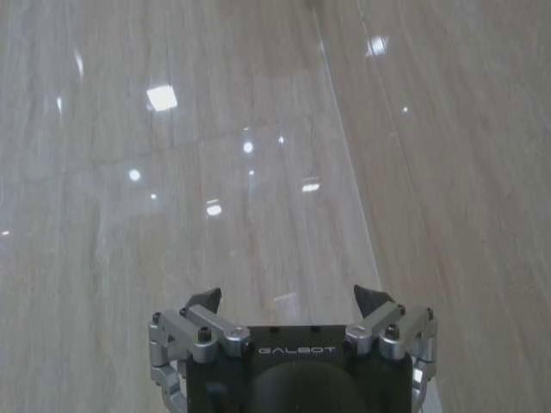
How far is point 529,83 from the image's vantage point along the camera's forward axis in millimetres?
278

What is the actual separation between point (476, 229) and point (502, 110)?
0.122 metres

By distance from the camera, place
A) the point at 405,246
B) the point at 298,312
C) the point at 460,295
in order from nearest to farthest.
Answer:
the point at 460,295
the point at 405,246
the point at 298,312

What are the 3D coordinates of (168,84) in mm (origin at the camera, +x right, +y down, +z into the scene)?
(-327, -283, 839)

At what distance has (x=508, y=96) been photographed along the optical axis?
301mm

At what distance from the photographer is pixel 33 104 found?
0.825 m

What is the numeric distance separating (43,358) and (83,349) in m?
0.094

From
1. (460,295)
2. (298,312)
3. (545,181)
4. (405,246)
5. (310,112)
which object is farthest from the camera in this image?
(310,112)

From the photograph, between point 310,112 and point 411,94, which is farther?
point 310,112

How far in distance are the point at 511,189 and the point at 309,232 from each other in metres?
0.449

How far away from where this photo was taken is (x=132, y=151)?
786 mm

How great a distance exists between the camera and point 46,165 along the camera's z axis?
30.59 inches

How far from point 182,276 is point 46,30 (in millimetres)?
774

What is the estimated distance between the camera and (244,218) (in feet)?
2.402

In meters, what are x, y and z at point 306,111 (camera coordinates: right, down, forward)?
(0.085, -0.215, 0.811)

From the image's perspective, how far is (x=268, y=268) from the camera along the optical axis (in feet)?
2.286

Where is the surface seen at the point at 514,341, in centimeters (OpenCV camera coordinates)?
(29.5, 12.2, 34.0)

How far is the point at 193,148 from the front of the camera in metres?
0.786

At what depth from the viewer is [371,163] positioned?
645mm

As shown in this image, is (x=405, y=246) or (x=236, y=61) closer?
(x=405, y=246)

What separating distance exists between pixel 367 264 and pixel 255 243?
11.16 inches

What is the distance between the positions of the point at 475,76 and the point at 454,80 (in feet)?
0.124

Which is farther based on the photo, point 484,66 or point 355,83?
point 355,83
